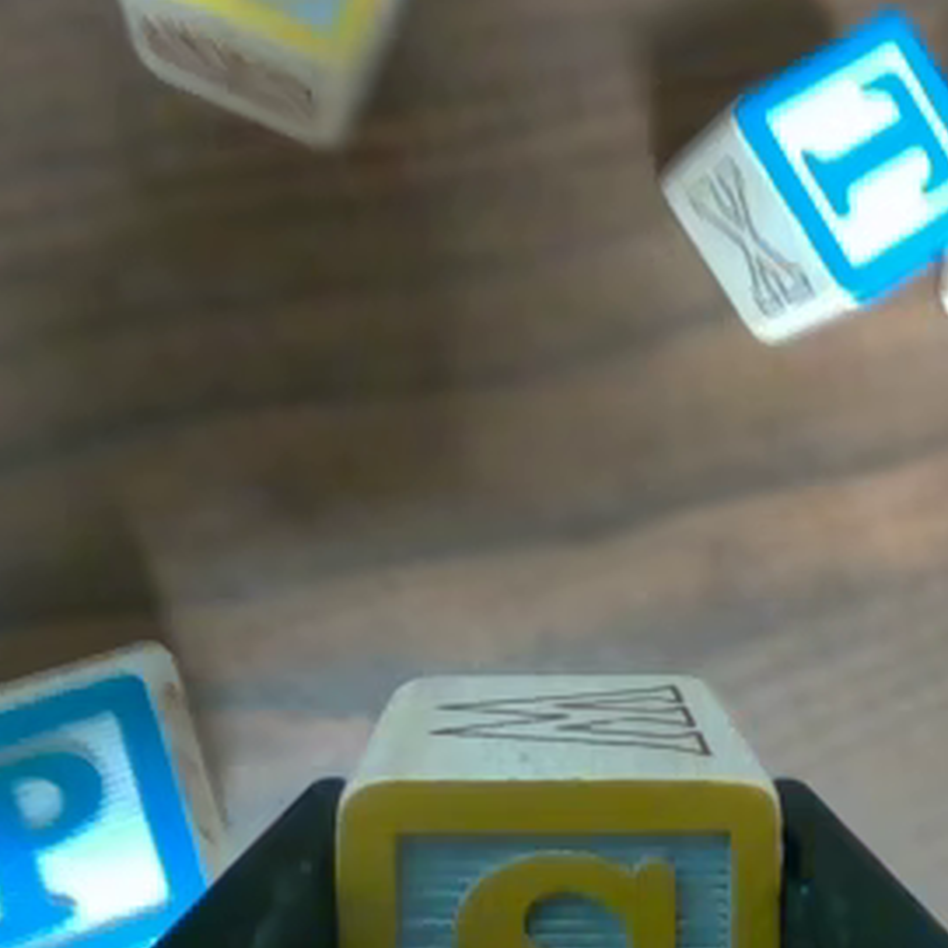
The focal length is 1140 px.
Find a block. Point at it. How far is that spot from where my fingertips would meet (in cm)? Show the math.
Where the fingertips would meet: at (531, 848), depth ≈ 9.5 cm
Block: at (554, 869), depth ≈ 7.6 cm
Ahead = object depth - fingertip depth = 7.6 - 9.5 = -1.9 cm
Right of the fingertips ≈ 0.2 cm
Down from the fingertips ≈ -0.6 cm
Straight-line distance = √(ahead² + right² + down²) = √((-1.9)² + 0.2² + (-0.6)²) = 2.0 cm
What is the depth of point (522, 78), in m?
0.17
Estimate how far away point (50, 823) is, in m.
0.12
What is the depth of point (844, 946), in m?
0.07
